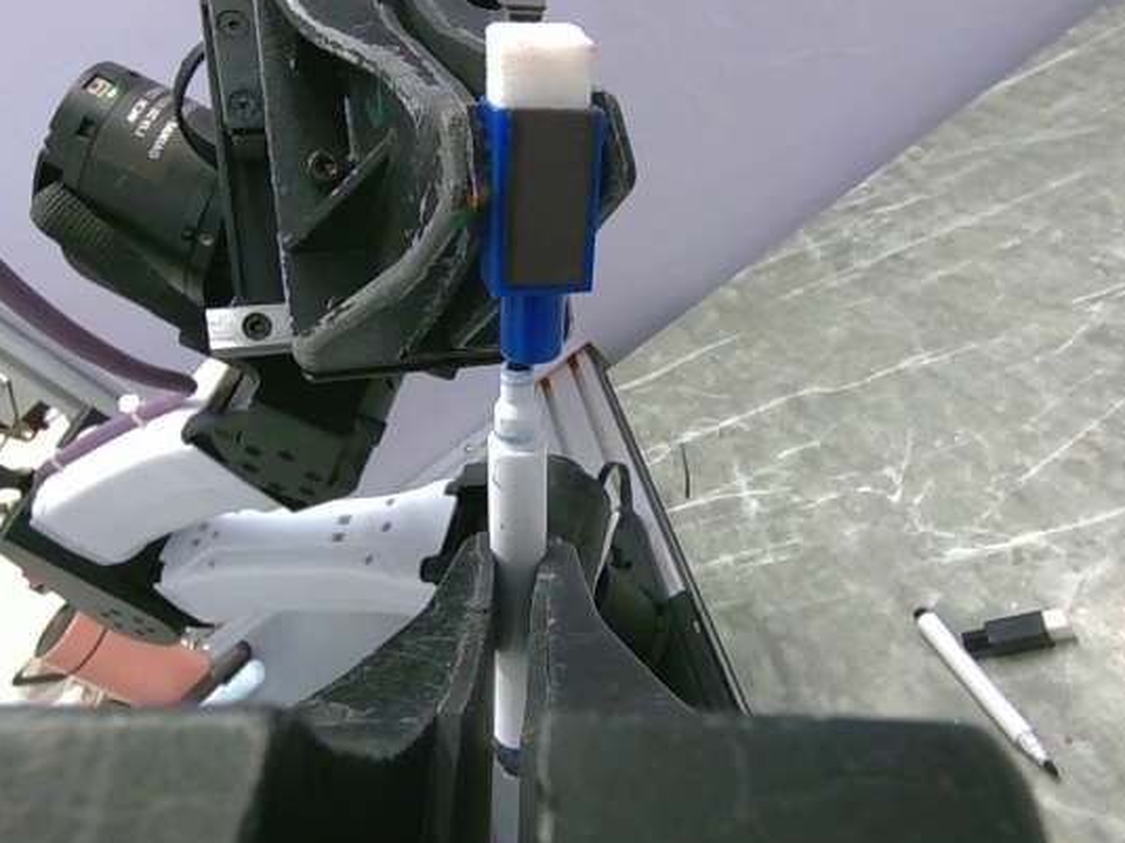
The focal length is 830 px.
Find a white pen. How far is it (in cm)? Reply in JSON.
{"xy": [934, 631], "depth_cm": 36.9}
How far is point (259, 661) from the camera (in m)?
0.721
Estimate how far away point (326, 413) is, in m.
0.288
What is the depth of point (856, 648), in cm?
39.5
